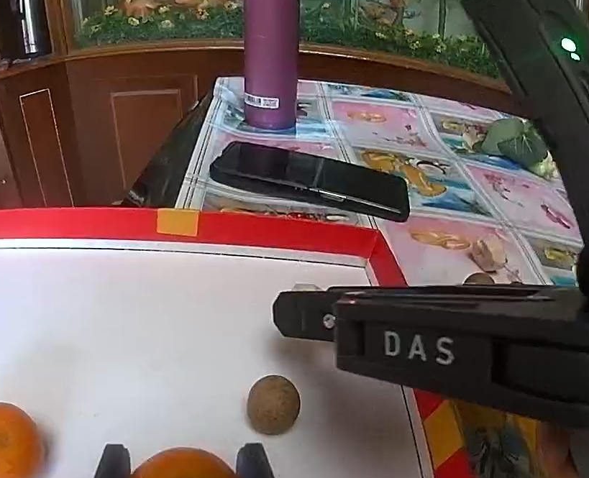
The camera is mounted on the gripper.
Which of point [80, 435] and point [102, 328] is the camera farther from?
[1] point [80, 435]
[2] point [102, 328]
[2]
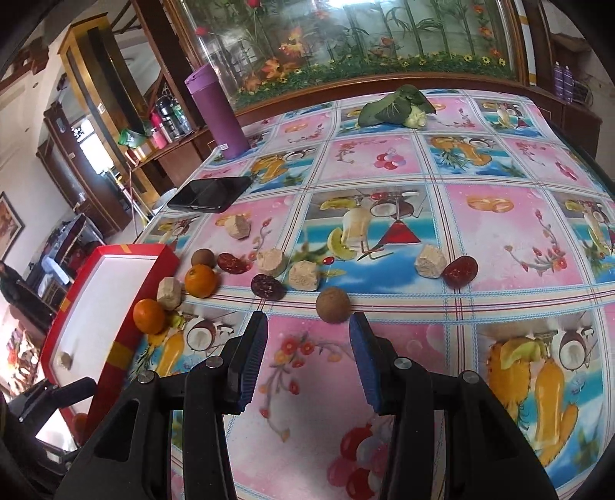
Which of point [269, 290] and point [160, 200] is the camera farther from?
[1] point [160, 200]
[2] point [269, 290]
[1]
